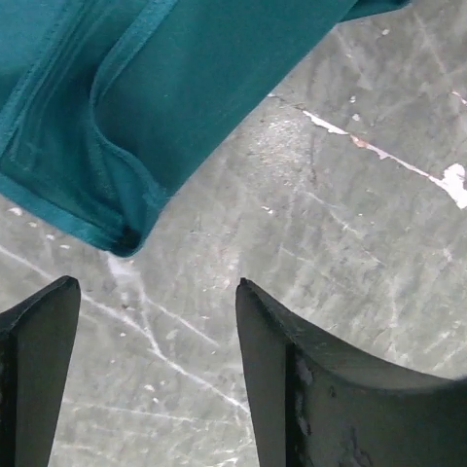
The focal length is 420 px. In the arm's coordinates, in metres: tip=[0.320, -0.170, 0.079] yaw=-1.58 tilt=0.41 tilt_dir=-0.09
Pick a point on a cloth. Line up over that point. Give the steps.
Cloth: at (92, 92)
Going straight down, the gripper lands at: (156, 218)
Gap right in the image: about -0.027 m
Gap up in the image: about 0.057 m
Image right, in the arm's axes = (cos(yaw), sin(yaw)) = (cos(-1.58), sin(-1.58)) = (-0.009, -1.000)
Image up, in the arm's axes = (-sin(yaw), cos(yaw)) = (1.000, -0.009)
Move = gap right * image right + gap up * image up = -0.027 * (-0.009, -1.000) + 0.057 * (1.000, -0.009) = (0.057, 0.026) m
New position = tip + move = (0.320, -0.170) + (0.057, 0.026) = (0.377, -0.144) m
Distance to move = sqrt(0.057^2 + 0.026^2) = 0.063 m
Lined up before the move (within 0.02 m)? 0.063 >= 0.02, so no
